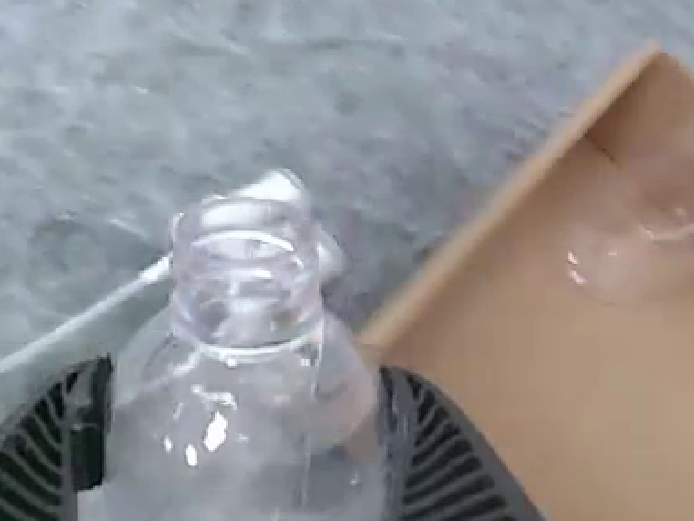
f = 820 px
1. the camera and the spot at (x=365, y=48) less than 0.2 metres apart? (Y/N)
N
2. How far is the spot at (x=51, y=50) from me, looking through this camera?
Roughly 0.265 metres.
3. Is the spot at (x=102, y=137) further away from the camera than the spot at (x=261, y=501)? (Y/N)
Y
4. Find the distance between the spot at (x=175, y=126) and the camera.
0.269 metres from the camera.
